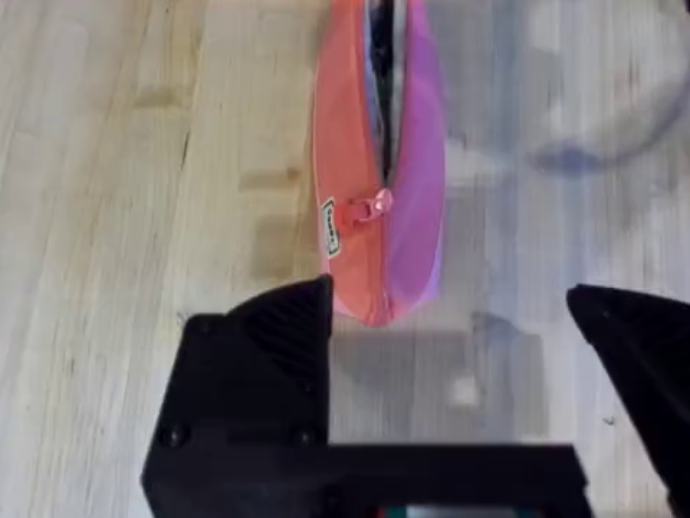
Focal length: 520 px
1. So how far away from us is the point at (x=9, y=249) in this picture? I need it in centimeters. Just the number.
38.0
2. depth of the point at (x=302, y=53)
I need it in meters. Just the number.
0.417
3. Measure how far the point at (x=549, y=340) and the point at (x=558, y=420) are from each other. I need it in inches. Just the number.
2.1
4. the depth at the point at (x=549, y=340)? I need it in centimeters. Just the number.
36.2
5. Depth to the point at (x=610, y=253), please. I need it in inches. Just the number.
14.8
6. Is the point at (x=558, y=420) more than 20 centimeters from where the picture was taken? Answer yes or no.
yes
